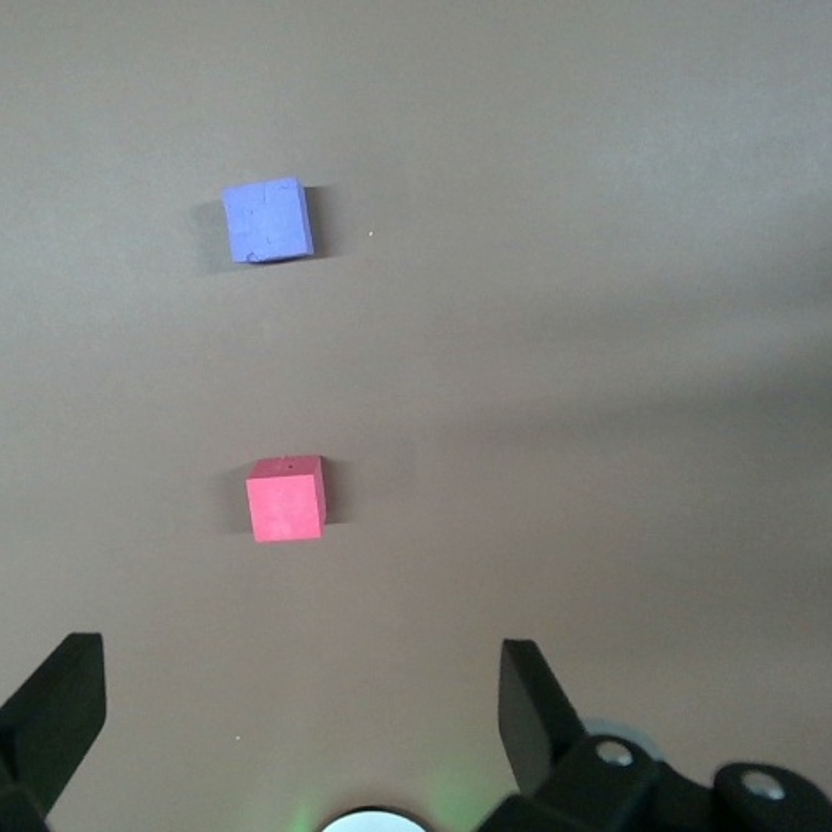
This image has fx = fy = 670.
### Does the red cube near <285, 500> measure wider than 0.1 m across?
No

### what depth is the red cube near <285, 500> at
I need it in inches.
About 23.1 in

